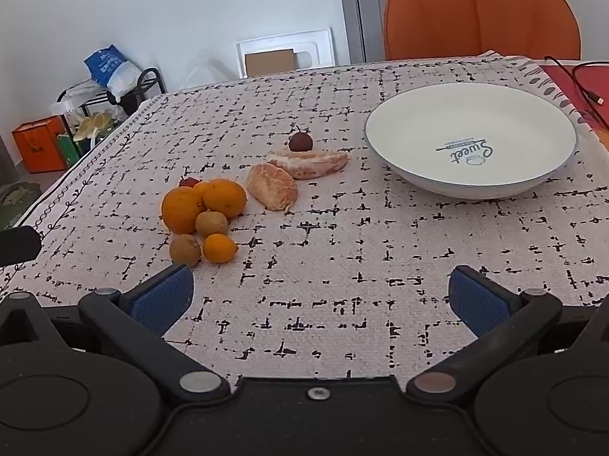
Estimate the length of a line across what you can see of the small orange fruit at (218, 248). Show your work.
True span ≈ 2.6 cm
Edge pixels: (207, 237), (230, 260)
Apparent span = sqrt((230 - 207)^2 + (260 - 237)^2) = 33 px
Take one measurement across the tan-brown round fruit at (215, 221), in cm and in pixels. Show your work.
True span ≈ 2.9 cm
Edge pixels: (195, 227), (227, 219)
Apparent span = sqrt((227 - 195)^2 + (227 - 219)^2) = 33 px
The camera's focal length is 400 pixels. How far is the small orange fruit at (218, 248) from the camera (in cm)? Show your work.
Distance from the camera = focal length * true span / apparent span = 400 * 2.6 / 33 = 31.5 cm
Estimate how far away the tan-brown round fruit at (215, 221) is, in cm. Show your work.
Distance from the camera = focal length * true span / apparent span = 400 * 2.9 / 33 = 35.2 cm
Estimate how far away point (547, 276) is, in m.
0.242
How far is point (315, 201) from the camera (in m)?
0.362
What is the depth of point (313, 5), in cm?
175.2
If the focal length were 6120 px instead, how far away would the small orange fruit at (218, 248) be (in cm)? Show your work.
Distance from the camera = focal length * true span / apparent span = 6120 * 2.6 / 33 = 482.2 cm
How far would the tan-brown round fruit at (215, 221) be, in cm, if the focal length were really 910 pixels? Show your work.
Distance from the camera = focal length * true span / apparent span = 910 * 2.9 / 33 = 80.0 cm
